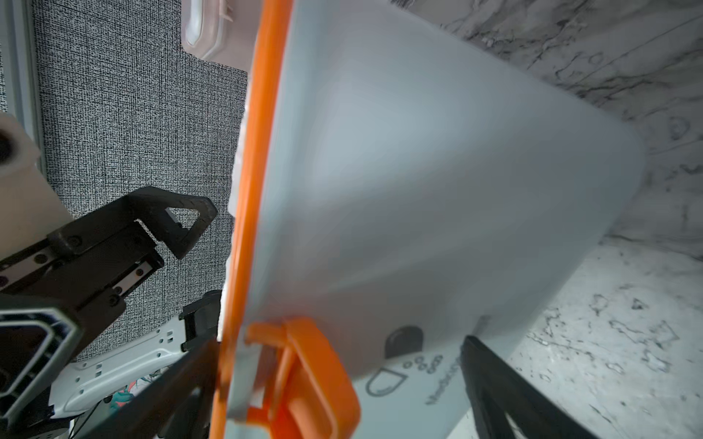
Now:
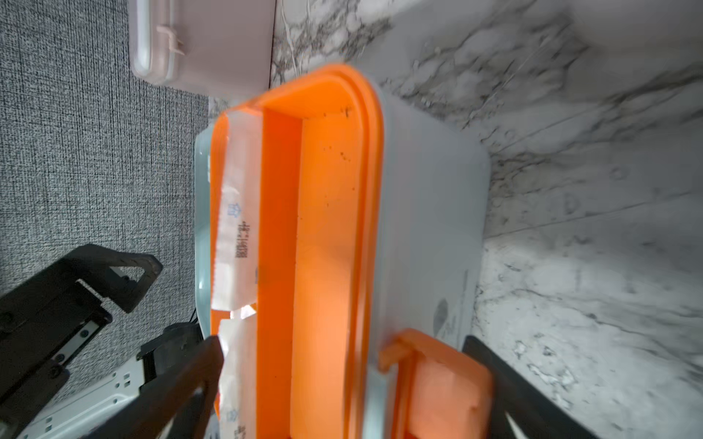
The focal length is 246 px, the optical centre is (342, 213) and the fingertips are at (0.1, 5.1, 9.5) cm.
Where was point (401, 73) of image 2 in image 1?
[459, 16]
